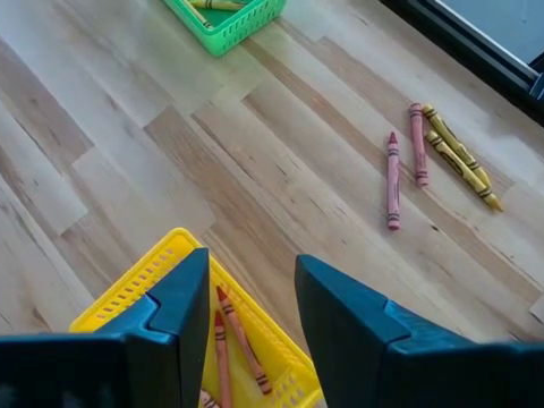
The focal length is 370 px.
The gripper's vertical error to the yellow slotted plastic bin at [120, 296], expressed in its own frame, is 10.6 centimetres down.
For the tool tip to get to the green basket at [236, 24], move it 0.3 centimetres left, 9.2 centimetres up and 27.1 centimetres forward.
Of the yellow crayon at [435, 139] and the reddish crayon at [394, 217], the fingertips are closer to the reddish crayon.
The left/right displacement of the yellow slotted plastic bin at [120, 296] relative to the tool tip is 9.1 centimetres left.
The gripper's remaining advance to be level with the yellow slotted plastic bin at [120, 296] is 13.9 centimetres.
